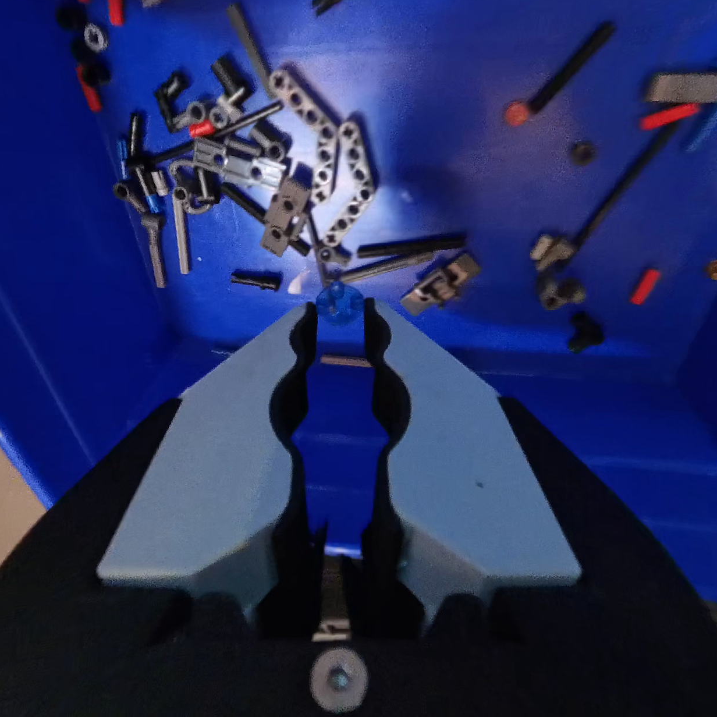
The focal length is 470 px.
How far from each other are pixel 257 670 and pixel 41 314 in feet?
0.56

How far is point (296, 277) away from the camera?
226mm

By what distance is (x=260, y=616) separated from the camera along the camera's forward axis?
0.12 metres

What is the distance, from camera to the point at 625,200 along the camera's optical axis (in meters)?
0.18

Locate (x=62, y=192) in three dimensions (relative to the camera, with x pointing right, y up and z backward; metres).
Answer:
(-0.115, 0.064, -0.178)

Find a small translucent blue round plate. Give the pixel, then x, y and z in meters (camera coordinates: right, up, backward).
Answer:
[336, 302], at (-0.007, 0.017, -0.144)

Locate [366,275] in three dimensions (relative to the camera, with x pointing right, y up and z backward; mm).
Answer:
(3, 38, -216)

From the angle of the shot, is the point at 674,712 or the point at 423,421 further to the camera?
the point at 423,421

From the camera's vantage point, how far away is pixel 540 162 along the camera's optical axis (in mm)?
181

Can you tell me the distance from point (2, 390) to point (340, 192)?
0.15m

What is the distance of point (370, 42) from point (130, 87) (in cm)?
9.7

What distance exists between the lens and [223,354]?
0.26 meters

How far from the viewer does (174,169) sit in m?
0.20

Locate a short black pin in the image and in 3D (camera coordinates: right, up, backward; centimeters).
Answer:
(256, 279), at (-5.0, 3.8, -22.4)

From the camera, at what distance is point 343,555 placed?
17.9 centimetres

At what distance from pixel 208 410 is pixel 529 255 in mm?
160

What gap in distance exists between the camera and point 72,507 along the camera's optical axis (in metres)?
0.07
